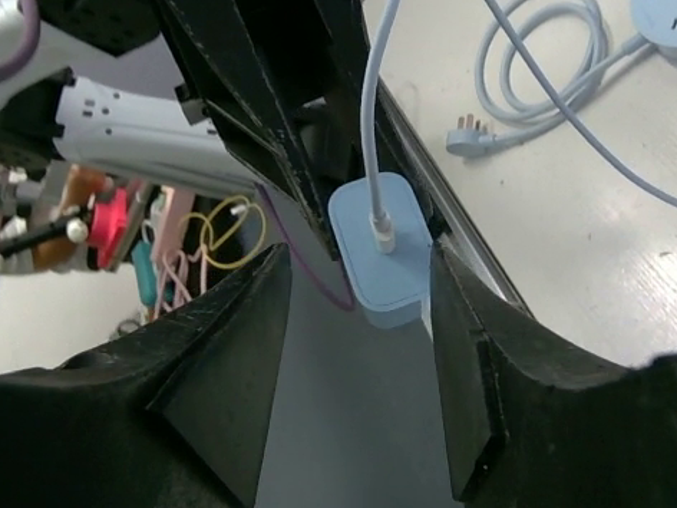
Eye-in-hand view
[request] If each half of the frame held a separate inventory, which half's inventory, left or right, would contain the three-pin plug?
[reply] right
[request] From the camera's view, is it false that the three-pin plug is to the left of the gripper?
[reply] yes
